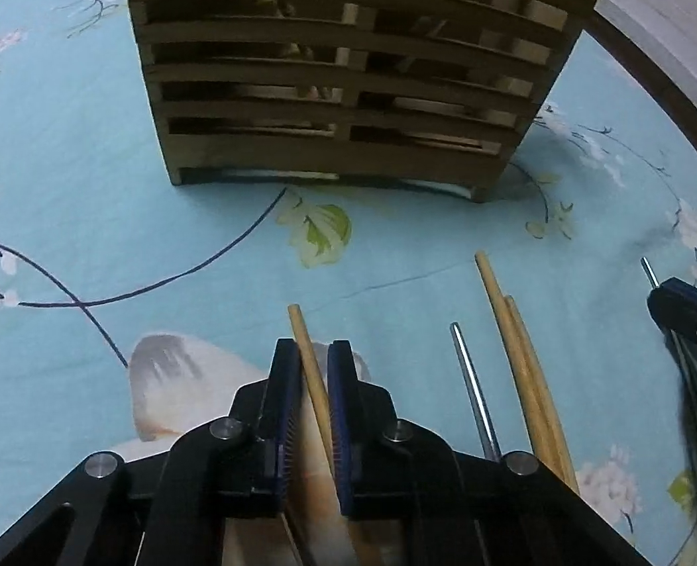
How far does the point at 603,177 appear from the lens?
21.2cm

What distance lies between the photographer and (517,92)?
0.423 ft

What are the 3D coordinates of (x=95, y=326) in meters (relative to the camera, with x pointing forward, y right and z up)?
(0.119, -0.085, -0.016)

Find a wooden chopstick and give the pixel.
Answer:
(304,345)

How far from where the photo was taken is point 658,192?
0.222m

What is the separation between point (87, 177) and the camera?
0.146 m

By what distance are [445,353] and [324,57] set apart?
107mm

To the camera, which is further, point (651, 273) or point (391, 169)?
point (651, 273)

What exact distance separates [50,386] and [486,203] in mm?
191

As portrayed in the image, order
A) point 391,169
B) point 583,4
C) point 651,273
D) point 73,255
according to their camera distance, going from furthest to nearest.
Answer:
point 651,273
point 391,169
point 73,255
point 583,4

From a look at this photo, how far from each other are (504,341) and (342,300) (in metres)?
0.064

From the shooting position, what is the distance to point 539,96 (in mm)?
130

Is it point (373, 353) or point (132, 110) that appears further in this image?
point (132, 110)

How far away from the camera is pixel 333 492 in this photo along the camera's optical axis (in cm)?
11.1

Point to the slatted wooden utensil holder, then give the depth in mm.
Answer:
(342, 80), 122 mm

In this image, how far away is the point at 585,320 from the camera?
158 mm

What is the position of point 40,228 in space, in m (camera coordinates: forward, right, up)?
(0.130, -0.124, 0.020)

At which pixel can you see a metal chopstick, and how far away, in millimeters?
[472, 391], 134 millimeters

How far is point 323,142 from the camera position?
0.146 meters

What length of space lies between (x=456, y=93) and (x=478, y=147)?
3.3 centimetres
